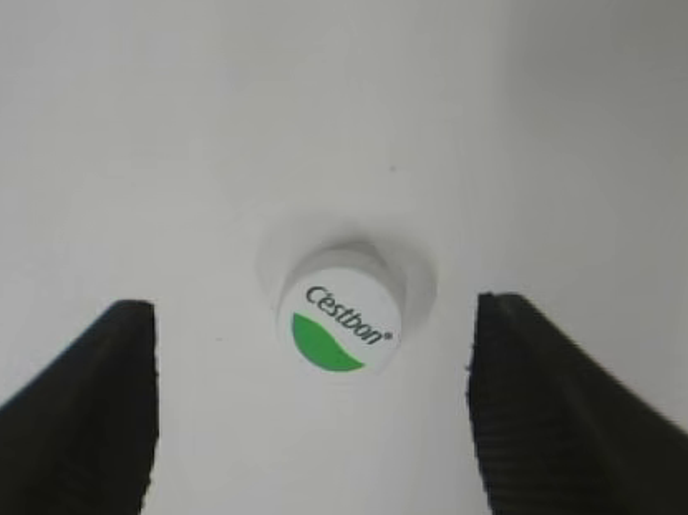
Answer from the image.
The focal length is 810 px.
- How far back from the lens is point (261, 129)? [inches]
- 7.9 inches
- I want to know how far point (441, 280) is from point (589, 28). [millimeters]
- 73 millimeters
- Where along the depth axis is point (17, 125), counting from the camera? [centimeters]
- 20.2 centimeters
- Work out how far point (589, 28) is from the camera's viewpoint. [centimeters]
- 19.0 centimeters
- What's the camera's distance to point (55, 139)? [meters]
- 0.203 meters
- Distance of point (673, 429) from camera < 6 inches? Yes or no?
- yes
